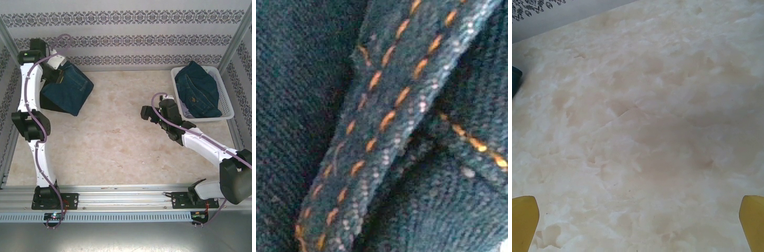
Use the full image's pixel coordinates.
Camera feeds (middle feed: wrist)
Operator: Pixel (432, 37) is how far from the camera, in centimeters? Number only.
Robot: 5.7
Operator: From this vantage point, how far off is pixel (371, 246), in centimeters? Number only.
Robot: 6.3
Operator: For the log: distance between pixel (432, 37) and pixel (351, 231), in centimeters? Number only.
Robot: 2.6
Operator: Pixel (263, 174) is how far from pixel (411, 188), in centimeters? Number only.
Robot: 2.3
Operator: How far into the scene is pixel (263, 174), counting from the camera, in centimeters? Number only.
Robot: 7.0
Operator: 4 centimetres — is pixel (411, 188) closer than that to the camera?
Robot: No.
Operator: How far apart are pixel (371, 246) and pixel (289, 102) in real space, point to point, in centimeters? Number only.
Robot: 2.7
